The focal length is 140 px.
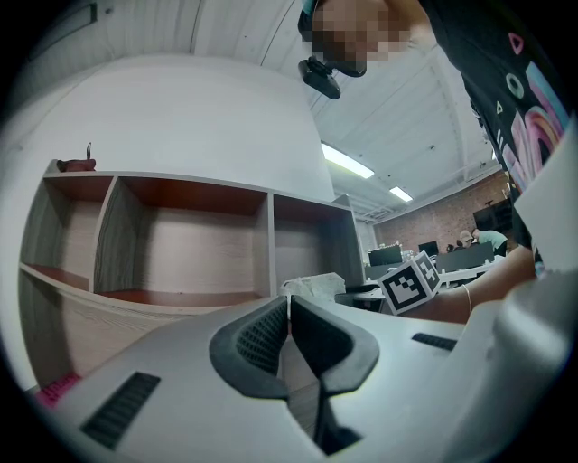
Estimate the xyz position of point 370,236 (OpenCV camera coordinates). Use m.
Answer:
(3.670, 0.261, 5.715)

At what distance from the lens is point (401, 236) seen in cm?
527.7

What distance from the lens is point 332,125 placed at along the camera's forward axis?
179.4 cm

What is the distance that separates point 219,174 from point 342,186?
12.703 feet

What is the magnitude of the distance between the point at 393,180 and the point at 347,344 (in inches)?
185.15

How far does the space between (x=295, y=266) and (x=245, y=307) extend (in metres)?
0.34

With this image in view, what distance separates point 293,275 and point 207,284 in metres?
0.24

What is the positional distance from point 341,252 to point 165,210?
527 millimetres

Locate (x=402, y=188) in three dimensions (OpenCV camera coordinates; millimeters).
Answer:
(3797, -1436, 3764)

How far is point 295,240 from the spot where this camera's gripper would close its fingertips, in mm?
331

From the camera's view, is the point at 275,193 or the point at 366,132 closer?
the point at 275,193

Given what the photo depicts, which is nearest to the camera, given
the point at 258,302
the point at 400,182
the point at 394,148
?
the point at 258,302

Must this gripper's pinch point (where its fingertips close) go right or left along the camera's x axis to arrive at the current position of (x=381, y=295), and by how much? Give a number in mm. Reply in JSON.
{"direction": "right", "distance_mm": 155}

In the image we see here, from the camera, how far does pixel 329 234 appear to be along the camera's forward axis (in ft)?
1.57

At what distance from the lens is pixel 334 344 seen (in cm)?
6.0

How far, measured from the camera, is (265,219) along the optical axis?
27.6cm

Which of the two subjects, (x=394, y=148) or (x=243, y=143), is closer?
(x=243, y=143)

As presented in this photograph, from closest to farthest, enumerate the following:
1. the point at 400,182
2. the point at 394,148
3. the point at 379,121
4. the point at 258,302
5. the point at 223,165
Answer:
1. the point at 258,302
2. the point at 223,165
3. the point at 379,121
4. the point at 394,148
5. the point at 400,182

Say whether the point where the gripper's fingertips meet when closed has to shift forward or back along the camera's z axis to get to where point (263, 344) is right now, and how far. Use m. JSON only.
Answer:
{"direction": "back", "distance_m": 0.037}

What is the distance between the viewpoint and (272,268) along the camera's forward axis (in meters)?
0.24

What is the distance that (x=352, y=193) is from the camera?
4.04 metres

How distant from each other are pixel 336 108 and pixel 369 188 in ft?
9.56

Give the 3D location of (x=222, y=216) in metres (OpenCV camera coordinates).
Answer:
(-0.185, -0.039, 0.349)

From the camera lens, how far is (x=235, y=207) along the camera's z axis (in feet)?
1.09

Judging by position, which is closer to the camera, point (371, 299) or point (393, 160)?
point (371, 299)

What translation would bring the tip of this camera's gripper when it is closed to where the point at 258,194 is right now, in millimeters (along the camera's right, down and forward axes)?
(-79, -133, 184)

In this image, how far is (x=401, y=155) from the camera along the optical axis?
240.0 cm
